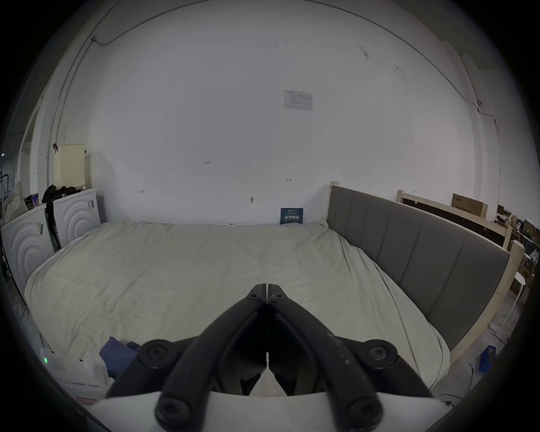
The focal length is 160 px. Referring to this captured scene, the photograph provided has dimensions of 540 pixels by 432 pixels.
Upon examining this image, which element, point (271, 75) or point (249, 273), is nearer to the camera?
point (249, 273)

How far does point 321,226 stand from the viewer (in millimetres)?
1112

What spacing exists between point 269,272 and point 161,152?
3.991ft

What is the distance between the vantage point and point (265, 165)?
3.699 ft

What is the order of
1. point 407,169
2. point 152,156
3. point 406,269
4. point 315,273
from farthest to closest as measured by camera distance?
point 407,169 → point 152,156 → point 315,273 → point 406,269

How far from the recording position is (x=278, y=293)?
0.091m

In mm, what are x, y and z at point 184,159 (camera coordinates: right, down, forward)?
(-661, -439, 1062)

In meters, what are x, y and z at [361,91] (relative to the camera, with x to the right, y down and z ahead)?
(0.814, -1.108, 0.974)

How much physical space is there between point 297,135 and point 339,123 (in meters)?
0.373

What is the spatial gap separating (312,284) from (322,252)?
0.248 meters

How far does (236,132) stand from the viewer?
1043 mm

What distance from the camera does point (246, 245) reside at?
2.691 ft

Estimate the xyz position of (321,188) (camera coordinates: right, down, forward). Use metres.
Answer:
(0.404, -0.219, 1.201)

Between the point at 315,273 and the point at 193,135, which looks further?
the point at 193,135

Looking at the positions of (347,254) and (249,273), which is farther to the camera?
(347,254)

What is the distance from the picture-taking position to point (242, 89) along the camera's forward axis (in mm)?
945

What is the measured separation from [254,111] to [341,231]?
3.367 ft

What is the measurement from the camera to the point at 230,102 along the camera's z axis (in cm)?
97.1

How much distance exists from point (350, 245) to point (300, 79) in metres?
1.260

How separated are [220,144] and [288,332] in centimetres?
121.2

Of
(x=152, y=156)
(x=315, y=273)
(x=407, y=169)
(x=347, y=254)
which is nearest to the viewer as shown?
(x=315, y=273)

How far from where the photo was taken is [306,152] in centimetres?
111.9

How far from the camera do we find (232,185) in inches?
45.19
